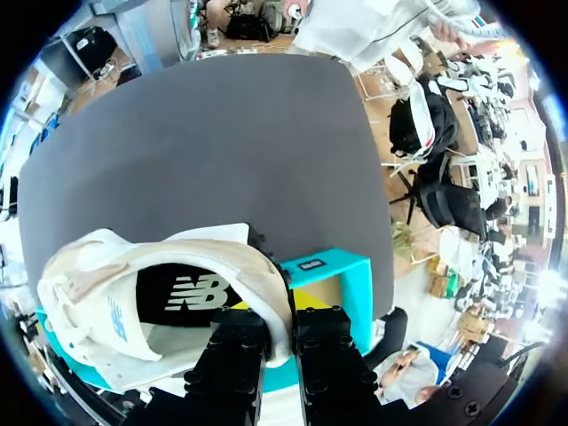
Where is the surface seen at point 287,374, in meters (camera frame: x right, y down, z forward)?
(0.013, 0.413, 0.365)

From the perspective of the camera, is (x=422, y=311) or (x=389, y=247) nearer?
(x=389, y=247)

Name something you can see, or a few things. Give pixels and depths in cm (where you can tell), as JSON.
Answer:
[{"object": "sneaker", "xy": [133, 301]}, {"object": "teal box", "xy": [333, 266], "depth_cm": 36.8}]

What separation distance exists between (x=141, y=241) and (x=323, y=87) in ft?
2.266

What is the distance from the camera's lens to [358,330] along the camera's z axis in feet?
1.414

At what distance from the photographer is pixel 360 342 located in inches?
16.66

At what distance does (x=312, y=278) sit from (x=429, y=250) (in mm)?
2200

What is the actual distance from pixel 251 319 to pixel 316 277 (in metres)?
0.273

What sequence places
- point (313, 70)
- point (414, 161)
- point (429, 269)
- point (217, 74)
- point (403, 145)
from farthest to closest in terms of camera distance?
point (429, 269) → point (414, 161) → point (403, 145) → point (313, 70) → point (217, 74)

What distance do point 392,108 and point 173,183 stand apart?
1344 mm

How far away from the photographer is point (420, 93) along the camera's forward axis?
0.643 m

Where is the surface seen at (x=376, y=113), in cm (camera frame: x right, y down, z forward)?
(94.0, -103.9, 148.2)

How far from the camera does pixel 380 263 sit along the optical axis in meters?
0.550

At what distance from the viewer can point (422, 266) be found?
1685 mm

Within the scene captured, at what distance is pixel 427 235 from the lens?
167.8cm

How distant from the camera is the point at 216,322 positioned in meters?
0.078

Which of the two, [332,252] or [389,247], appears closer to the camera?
[332,252]

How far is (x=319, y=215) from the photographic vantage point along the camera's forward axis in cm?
48.7
